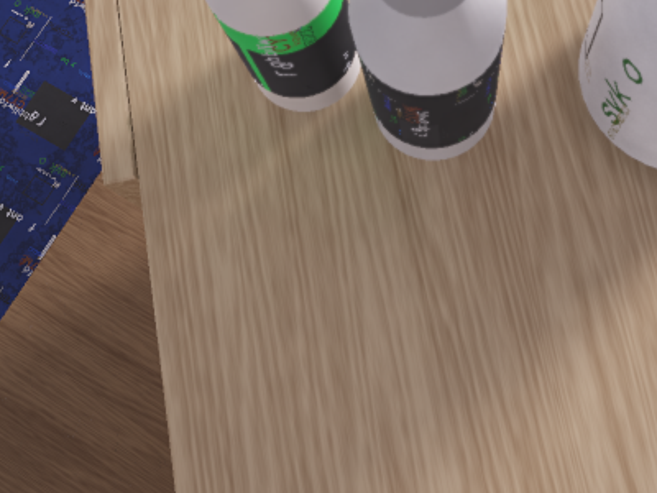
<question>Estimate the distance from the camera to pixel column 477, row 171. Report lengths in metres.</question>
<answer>0.308</answer>
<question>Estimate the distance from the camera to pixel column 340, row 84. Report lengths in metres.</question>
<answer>0.312</answer>
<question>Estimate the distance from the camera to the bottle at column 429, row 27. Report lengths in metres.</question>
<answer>0.220</answer>
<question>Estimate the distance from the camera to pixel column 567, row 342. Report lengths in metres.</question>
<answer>0.290</answer>
